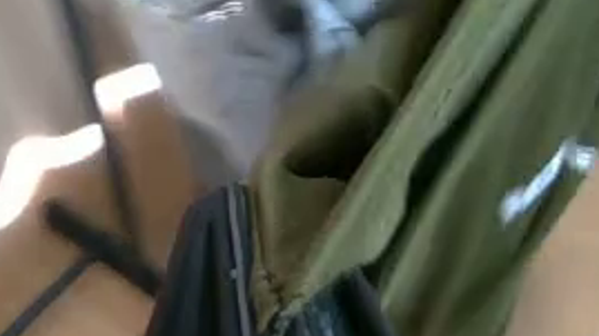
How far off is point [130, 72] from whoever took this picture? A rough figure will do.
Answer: 118 centimetres
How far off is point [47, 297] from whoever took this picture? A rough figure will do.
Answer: 96 centimetres
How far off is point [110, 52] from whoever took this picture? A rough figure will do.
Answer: 111 centimetres
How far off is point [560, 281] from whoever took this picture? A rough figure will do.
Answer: 99 centimetres
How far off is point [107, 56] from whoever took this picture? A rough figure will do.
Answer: 112 centimetres
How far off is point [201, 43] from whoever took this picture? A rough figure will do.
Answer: 62 centimetres
